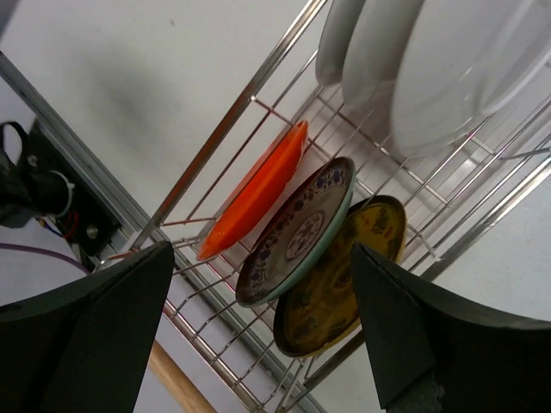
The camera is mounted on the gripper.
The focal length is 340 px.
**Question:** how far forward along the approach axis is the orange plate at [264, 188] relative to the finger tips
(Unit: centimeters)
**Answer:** 8.4 cm

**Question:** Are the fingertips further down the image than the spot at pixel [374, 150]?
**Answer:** yes

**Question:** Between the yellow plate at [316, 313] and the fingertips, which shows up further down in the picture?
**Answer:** the yellow plate at [316, 313]

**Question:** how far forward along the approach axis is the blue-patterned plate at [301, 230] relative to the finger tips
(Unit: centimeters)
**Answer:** 9.9 cm

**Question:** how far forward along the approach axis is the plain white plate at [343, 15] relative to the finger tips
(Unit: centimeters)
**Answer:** 9.2 cm

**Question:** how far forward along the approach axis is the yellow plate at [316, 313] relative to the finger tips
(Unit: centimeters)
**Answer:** 3.1 cm

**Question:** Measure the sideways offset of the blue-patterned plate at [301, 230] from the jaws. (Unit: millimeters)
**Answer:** 29 mm to the right

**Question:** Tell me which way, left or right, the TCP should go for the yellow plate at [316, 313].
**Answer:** right

